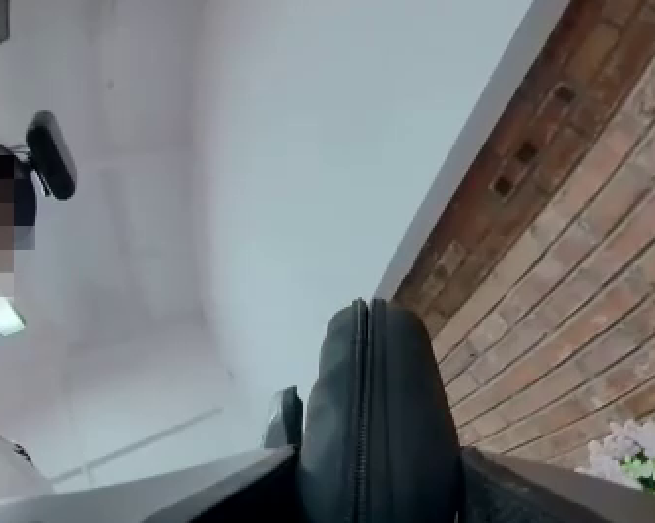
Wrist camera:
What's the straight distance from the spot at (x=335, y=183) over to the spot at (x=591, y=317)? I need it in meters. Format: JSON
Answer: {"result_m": 0.59}
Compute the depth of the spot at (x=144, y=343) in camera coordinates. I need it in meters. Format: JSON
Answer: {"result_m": 2.66}
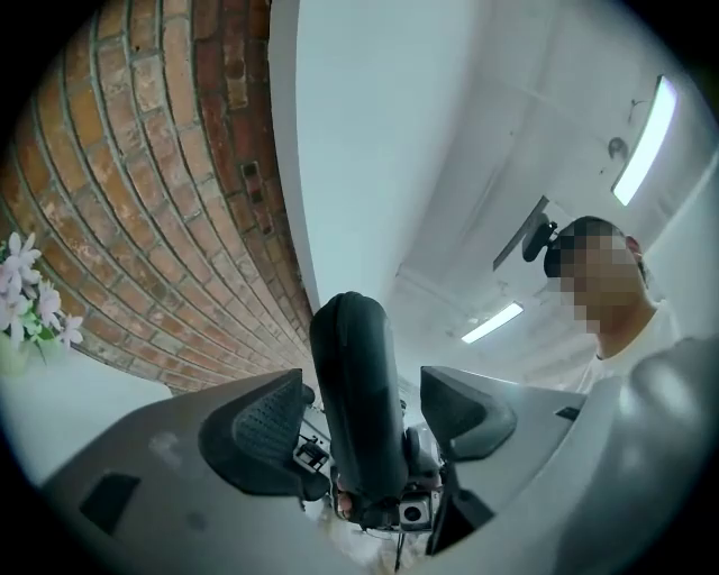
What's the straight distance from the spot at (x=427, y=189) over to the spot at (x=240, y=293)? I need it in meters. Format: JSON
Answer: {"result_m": 1.57}
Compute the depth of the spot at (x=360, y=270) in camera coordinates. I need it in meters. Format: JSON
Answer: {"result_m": 1.00}
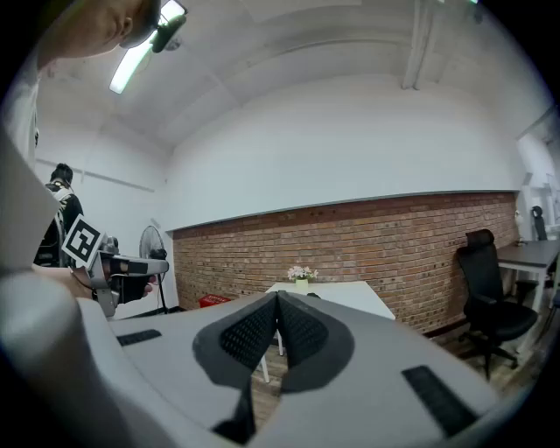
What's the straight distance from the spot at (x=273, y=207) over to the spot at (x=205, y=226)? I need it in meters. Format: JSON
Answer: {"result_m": 1.08}
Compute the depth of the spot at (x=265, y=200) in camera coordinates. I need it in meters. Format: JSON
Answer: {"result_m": 1.19}
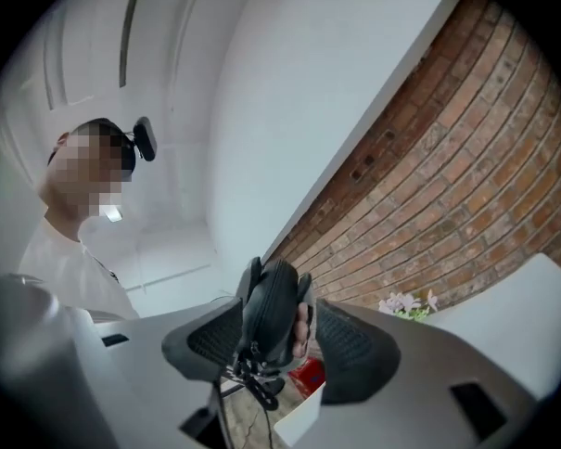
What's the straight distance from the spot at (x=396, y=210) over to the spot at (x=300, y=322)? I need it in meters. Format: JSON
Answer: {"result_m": 0.50}
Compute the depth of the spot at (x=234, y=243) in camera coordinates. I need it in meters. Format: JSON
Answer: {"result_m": 1.48}
